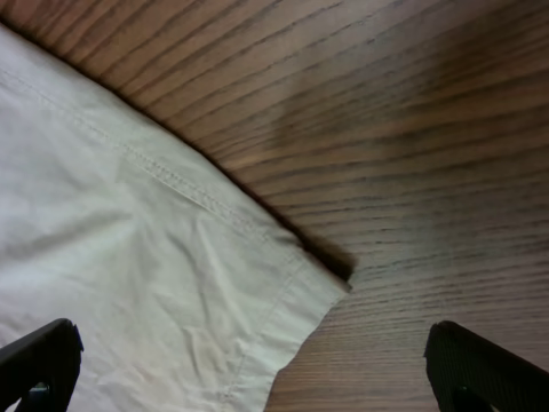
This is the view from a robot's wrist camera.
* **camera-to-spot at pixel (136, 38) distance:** 17.5 centimetres.
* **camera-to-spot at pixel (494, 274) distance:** 17.4 centimetres.
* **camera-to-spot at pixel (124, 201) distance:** 22.6 centimetres.
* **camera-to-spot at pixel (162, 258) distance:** 23.7 centimetres.
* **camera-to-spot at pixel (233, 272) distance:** 22.4 centimetres.
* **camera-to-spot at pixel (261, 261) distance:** 21.3 centimetres.
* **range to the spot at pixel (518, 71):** 13.7 centimetres.
